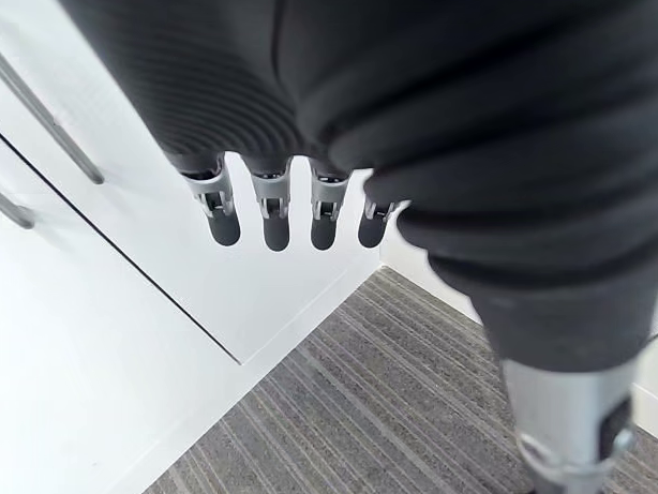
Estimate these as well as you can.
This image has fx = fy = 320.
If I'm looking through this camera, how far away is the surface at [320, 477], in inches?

19.7 in or so.

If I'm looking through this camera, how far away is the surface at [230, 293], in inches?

19.2 in or so.

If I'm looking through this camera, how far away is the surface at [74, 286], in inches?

13.2 in or so.

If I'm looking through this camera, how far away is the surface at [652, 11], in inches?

1.4 in or so.

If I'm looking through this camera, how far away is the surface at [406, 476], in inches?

19.0 in or so.

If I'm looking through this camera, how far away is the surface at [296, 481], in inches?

19.8 in or so.

